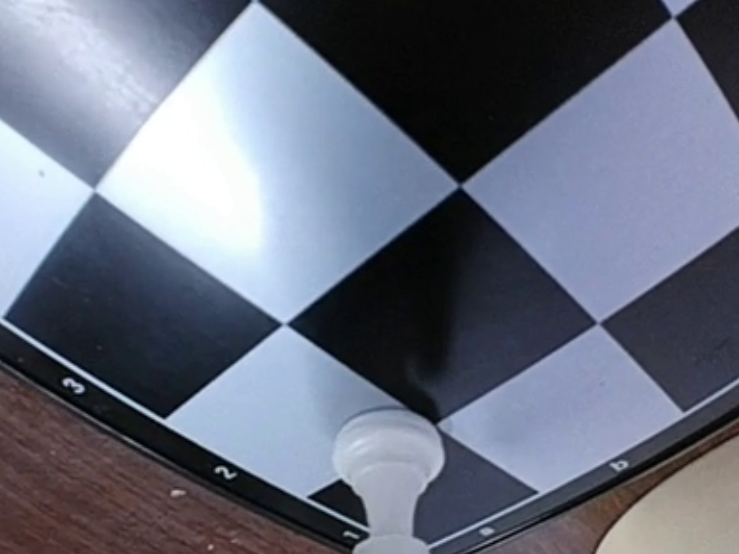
Point [179, 274] and point [39, 456]: distance?
(A) 89 mm (B) 150 mm
-> (A)
depth from camera for point [143, 281]
(A) 144 mm (B) 50 mm (C) 29 mm (D) 85 mm
-> (D)
Estimate the distance that separates point [162, 299] and point [143, 281]. [millimetres]
-> 4 mm
What's the distance from my viewpoint to point [8, 181]?
(A) 137 mm (B) 254 mm (C) 74 mm (D) 40 mm
-> (C)
